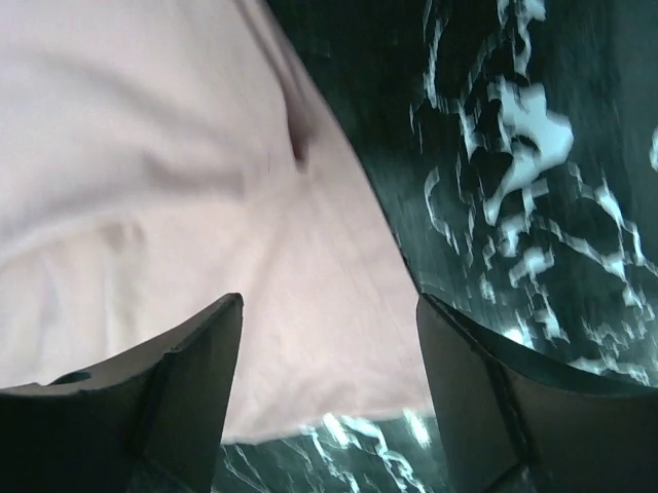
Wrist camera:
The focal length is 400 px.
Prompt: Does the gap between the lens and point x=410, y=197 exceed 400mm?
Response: No.

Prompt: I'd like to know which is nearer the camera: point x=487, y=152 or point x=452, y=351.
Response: point x=452, y=351

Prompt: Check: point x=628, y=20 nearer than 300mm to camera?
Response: Yes.

